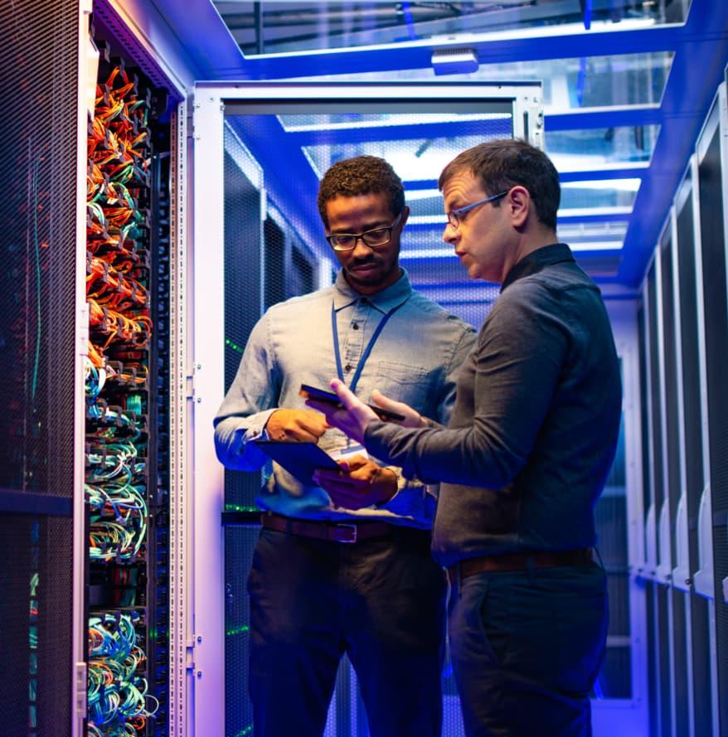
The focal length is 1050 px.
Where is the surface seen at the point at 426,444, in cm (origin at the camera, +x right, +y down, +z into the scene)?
(11, 14, 186)

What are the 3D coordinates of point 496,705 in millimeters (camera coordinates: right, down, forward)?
(229, 583, 1815)

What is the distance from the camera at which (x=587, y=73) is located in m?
4.74

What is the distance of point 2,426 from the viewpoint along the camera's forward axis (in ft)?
6.85

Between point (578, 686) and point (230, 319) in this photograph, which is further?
point (230, 319)

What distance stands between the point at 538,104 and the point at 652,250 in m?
4.13

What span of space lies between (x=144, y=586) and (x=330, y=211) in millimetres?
1361

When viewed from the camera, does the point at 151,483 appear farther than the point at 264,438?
Yes

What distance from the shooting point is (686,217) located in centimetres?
516

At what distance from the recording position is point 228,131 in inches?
133

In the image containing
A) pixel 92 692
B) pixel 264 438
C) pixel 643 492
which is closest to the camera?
pixel 264 438

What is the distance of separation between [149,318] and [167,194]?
1.40 ft

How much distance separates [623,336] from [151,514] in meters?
5.99

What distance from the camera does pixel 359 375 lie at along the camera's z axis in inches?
100

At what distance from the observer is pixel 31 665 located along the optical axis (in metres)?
2.23

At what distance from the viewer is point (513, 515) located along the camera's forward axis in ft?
6.15

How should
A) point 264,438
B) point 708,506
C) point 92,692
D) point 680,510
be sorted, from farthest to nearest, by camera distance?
1. point 680,510
2. point 708,506
3. point 92,692
4. point 264,438

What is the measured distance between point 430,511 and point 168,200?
4.90ft

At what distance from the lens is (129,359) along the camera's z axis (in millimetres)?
3262

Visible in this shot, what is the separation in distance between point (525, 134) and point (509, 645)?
191 centimetres

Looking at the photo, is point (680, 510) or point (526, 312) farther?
point (680, 510)

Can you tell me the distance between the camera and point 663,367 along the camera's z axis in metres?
6.29

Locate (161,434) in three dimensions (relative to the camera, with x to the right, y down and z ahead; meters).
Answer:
(-0.63, 0.21, 3.27)
